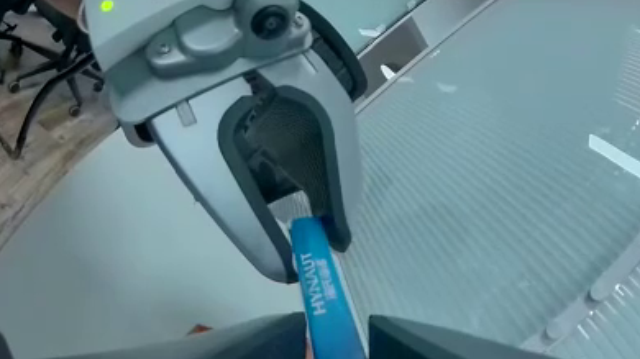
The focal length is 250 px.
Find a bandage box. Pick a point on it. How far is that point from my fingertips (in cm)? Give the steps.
Where the fingertips would meet: at (321, 315), depth: about 10.7 cm
Bandage box: at (329, 315), depth: about 10.7 cm
Forward = object depth - fingertip depth = 10.7 - 10.7 = 0.0 cm
Right of the fingertips: about 0.3 cm
Down from the fingertips: about 0.0 cm
Distance = sqrt(forward^2 + right^2 + down^2) = sqrt(0.0^2 + 0.3^2 + 0.0^2) = 0.3 cm
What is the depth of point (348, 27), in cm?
164.5
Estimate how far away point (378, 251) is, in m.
0.690
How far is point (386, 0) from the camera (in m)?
1.588
